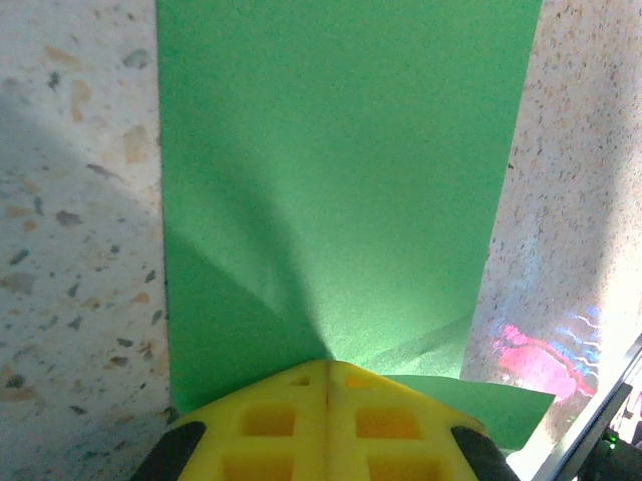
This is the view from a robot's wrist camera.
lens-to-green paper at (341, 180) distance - 8 cm
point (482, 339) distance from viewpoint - 15 cm
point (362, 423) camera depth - 7 cm
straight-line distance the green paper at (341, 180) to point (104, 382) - 6 cm
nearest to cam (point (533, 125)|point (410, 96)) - point (410, 96)
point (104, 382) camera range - 6 cm
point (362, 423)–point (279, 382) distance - 2 cm
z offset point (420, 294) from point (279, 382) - 3 cm
